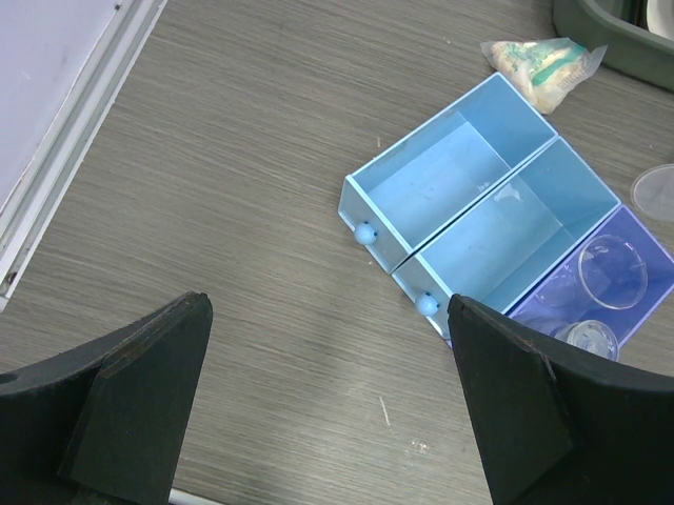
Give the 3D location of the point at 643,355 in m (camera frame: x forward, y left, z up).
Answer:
(0.376, -0.281, -0.092)

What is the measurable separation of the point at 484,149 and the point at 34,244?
413mm

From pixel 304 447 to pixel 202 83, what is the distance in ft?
1.109

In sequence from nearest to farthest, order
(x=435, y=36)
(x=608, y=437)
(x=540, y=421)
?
(x=608, y=437), (x=540, y=421), (x=435, y=36)

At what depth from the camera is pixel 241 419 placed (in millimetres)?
326

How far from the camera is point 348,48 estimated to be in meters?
0.418

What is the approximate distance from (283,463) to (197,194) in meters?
0.236

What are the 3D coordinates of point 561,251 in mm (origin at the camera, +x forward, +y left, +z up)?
(325, -177, 2)

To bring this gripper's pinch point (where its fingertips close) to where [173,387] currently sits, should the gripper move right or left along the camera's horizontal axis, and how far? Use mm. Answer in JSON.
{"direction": "left", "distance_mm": 43}

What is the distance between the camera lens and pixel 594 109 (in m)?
0.435

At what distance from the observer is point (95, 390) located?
0.254 feet

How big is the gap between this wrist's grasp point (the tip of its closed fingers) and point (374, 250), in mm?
212

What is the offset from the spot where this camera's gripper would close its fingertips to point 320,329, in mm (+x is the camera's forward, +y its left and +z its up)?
(200, 11, -45)

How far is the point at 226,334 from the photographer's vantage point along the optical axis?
33.9cm

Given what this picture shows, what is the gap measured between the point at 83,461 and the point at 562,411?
0.089 m

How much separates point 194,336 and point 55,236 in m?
0.286

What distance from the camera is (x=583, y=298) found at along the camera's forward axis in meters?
0.363

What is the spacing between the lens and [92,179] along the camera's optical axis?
14.04 inches

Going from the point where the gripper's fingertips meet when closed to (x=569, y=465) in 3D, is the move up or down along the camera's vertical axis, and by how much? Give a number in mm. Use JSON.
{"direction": "down", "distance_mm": 21}

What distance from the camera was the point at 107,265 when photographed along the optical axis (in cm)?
34.1

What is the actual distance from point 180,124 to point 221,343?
0.665 feet

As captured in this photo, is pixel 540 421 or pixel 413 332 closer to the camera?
pixel 540 421

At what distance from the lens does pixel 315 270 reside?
0.360m

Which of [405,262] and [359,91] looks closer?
[405,262]

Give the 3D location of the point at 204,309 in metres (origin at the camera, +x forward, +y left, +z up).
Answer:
(0.144, 0.047, -0.019)

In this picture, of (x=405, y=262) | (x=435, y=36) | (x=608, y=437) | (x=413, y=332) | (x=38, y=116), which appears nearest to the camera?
(x=608, y=437)

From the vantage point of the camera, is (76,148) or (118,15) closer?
(76,148)
